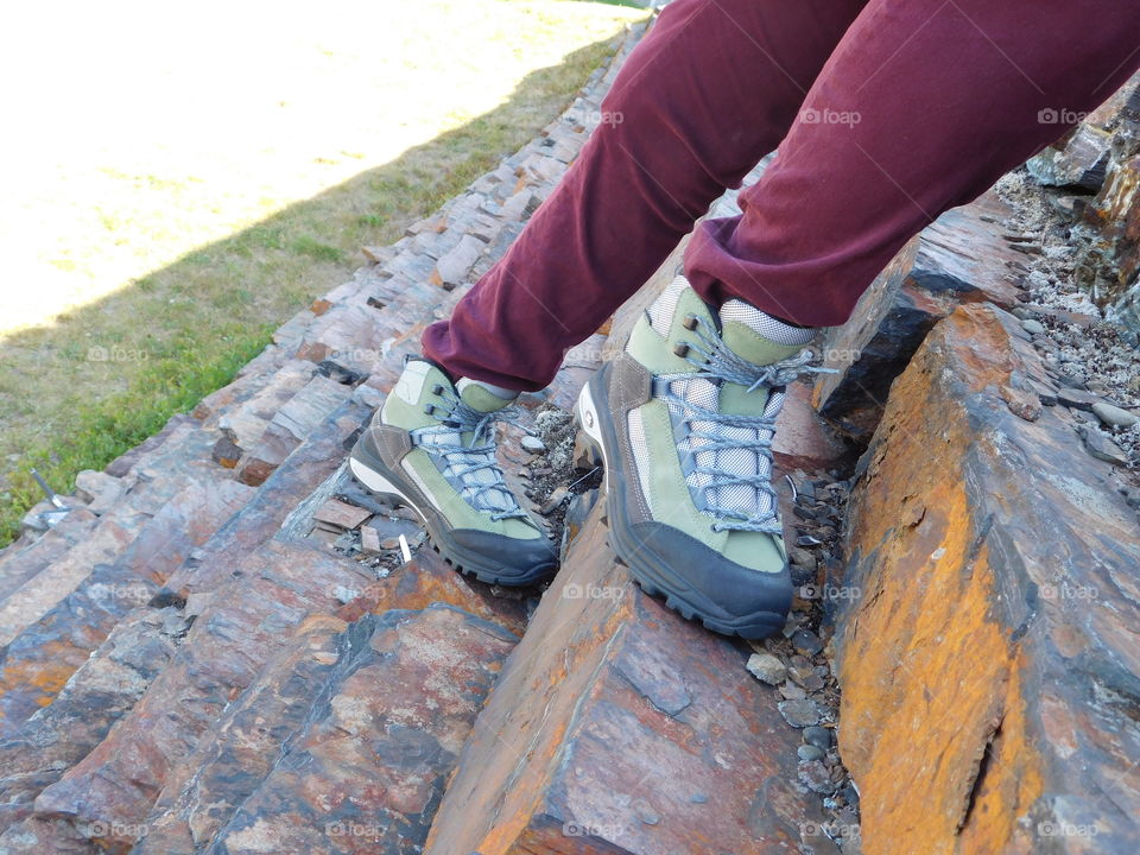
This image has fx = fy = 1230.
What's the range from the camera to the rubber sole at (639, 557)? It's about 84.1 centimetres away.
Along the viewing direction, how far away is the shoe tongue at (760, 334)? Somewhere near 81.4 centimetres.
Need to know how much deeper the spot at pixel (132, 675) is than the hiking boot at (697, 458). I'd say 27.1 centimetres.
Of the gray shoelace at (721, 437) and the spot at pixel (787, 449), which sits deeper in the scene? My answer is the spot at pixel (787, 449).
Which is more close to camera, the spot at pixel (449, 728) or the spot at pixel (884, 70)? The spot at pixel (884, 70).
